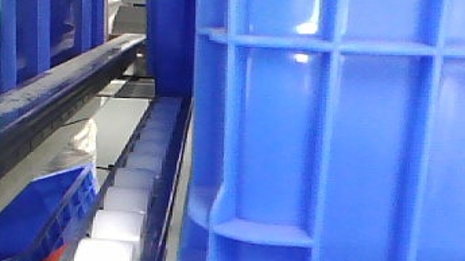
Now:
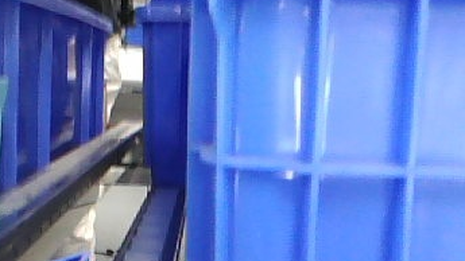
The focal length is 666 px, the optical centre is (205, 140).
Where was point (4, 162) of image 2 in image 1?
[3, 62]
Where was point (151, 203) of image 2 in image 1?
[154, 110]
